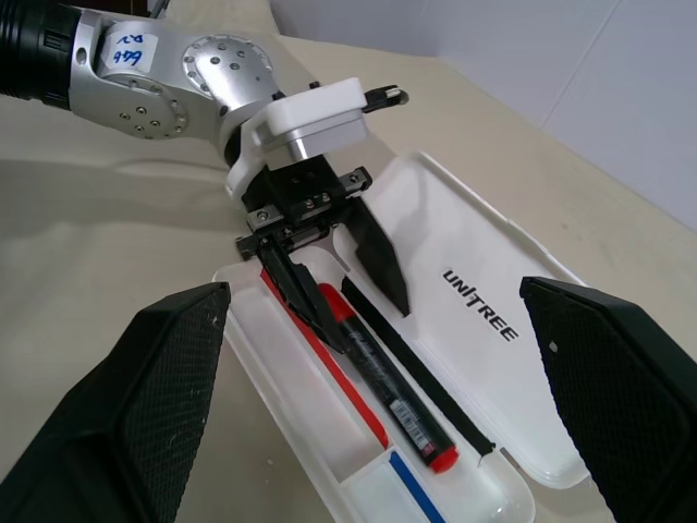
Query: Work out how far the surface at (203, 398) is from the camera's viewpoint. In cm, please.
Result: approximately 8.4cm
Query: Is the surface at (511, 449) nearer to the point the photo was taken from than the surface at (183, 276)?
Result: yes
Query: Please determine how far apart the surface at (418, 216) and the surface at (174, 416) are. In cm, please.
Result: approximately 23.8cm
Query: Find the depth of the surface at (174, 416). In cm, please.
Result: approximately 7.1cm
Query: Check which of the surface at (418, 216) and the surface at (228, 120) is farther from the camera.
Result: the surface at (418, 216)
